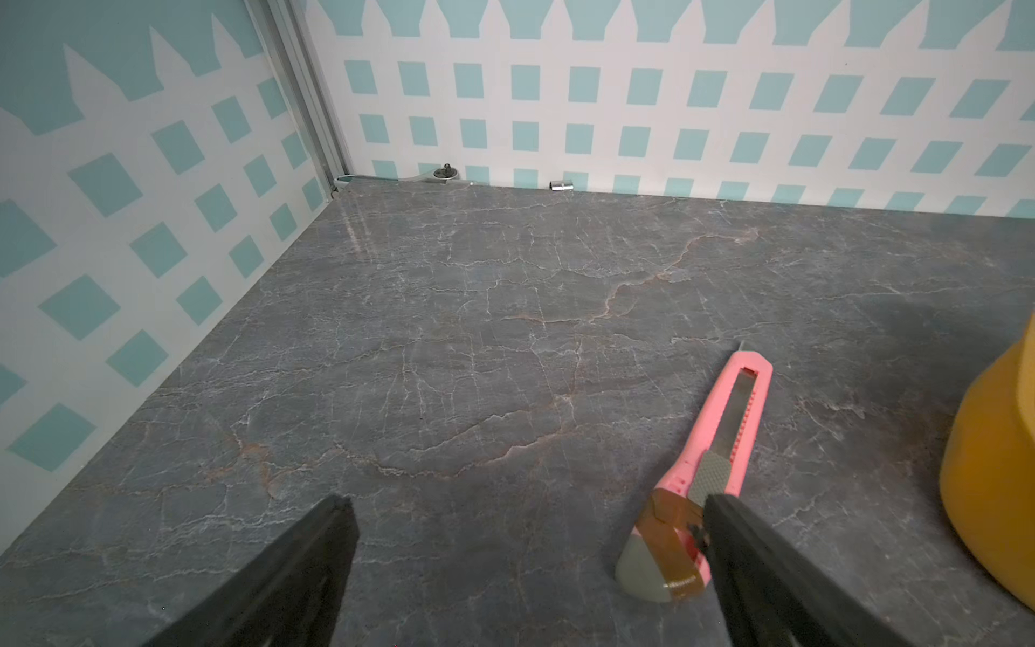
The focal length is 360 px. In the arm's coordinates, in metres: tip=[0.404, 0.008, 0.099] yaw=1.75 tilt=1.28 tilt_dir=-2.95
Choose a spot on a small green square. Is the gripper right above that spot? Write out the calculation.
Small green square: pixel (142, 356)
Going straight down, the gripper lands at: (522, 601)
Offset right in the image ≈ -0.284 m
Offset up in the image ≈ 0.142 m
Image right, in the arm's axes = (cos(yaw), sin(yaw)) = (cos(1.75), sin(1.75)) = (-0.178, 0.984)
Image up, in the arm's axes = (-sin(yaw), cos(yaw)) = (-0.984, -0.178)
Move = offset right × image right + offset up × image up = -0.284 × (-0.178, 0.984) + 0.142 × (-0.984, -0.178) = (-0.089, -0.305) m
Goal = tip + move = (0.404, 0.008) + (-0.089, -0.305) = (0.315, -0.297) m
Distance to move = √((-0.089)² + (-0.305)²) = 0.318 m
Lined up (within 0.02 m)? 0.318 ≥ 0.02, so no
